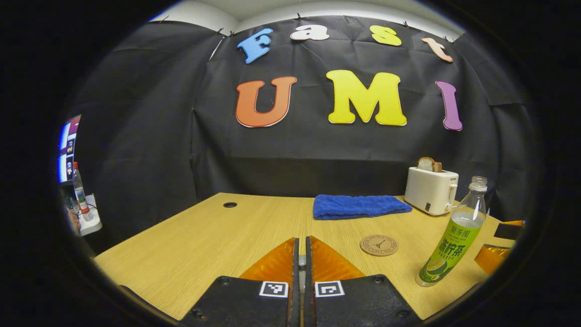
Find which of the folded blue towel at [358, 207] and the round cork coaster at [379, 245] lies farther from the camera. The folded blue towel is the farther one.
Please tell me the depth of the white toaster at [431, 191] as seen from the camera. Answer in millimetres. Estimated at 349 mm.
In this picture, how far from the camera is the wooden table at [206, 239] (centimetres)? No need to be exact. 30 cm from the camera.
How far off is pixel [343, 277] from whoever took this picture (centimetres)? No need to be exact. Its depth is about 7 cm.
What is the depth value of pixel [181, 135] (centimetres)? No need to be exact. Approximately 70 cm.
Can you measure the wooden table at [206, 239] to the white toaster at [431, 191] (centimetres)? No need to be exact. I get 65 cm.
